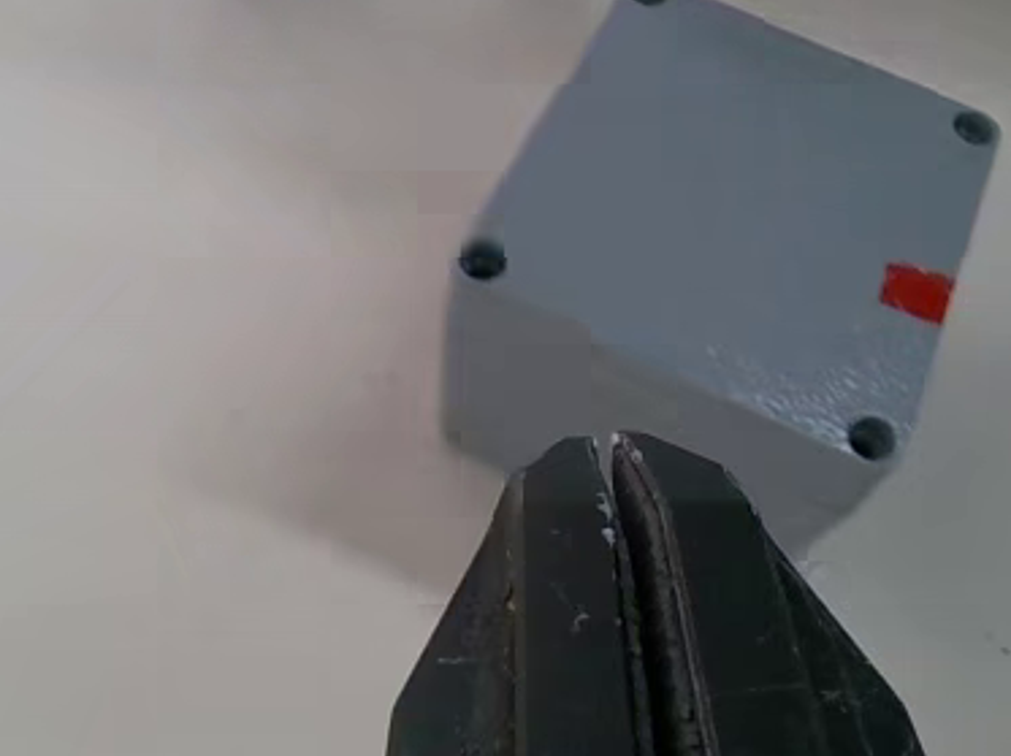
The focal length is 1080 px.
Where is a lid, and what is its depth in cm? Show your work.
Position in the image: (725, 196)
Edges: (489, 195), (941, 331)
Apparent span = sqrt((941 - 489)^2 + (331 - 195)^2) = 472 px
Actual span ≈ 7.1 cm
Distance = focal length * actual span / apparent span = 1080 * 7.1 / 472 = 16.2 cm
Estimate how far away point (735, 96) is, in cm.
18.0
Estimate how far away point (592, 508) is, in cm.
7.7
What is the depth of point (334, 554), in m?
0.196
